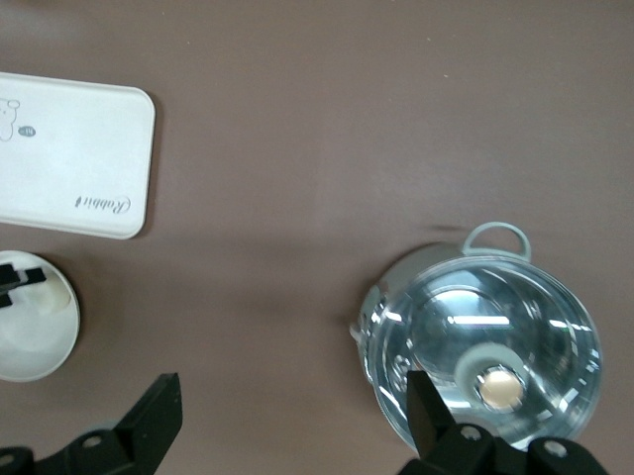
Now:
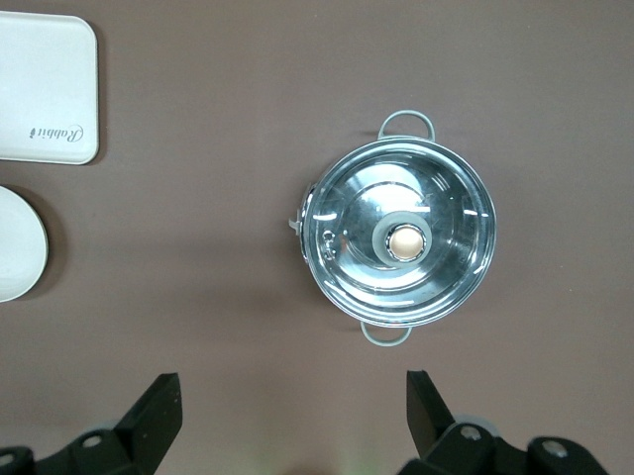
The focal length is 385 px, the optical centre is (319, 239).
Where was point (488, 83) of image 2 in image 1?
[580, 183]
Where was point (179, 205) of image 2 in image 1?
[225, 290]
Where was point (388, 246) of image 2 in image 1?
[478, 388]
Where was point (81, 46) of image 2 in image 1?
[139, 117]
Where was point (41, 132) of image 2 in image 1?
[87, 201]
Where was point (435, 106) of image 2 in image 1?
[517, 204]
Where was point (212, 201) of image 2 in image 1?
[261, 288]
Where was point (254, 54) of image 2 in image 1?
[320, 136]
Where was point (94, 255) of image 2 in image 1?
[127, 336]
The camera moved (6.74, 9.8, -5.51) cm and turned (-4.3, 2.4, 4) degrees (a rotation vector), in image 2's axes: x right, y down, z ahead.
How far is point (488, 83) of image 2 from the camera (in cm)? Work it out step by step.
Same point in image 1: (580, 183)
Lens distortion: small
Corrected for the turn = (580, 183) rotated by (4.3, -2.4, -4) degrees = (555, 138)
Shift in x = 555 − 488 = 67 px
Pixels from centre = 555 − 319 = 236 px
Depth = (focal length × move right − pixels from centre × move ahead) ÷ shift = (385 × 6.74 − 236 × (-5.51)) ÷ 67 = (2594.9 − (-1300.36)) ÷ 67 = 3895.26 ÷ 67 = 58.1 cm
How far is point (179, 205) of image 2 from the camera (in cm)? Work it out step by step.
Same point in image 1: (225, 290)
Lens distortion: small
Corrected for the turn = (225, 290) rotated by (4.3, -2.4, -4) degrees = (211, 268)
Shift in y = 268 − 205 = 63 px
Pixels from centre = 268 − 239 = 29 px
Depth = (focal length × move down − pixels from centre × move ahead) ÷ shift = (385 × 9.8 − 29 × (-5.51)) ÷ 63 = (3773 − (-159.79)) ÷ 63 = 3932.79 ÷ 63 = 62.4 cm
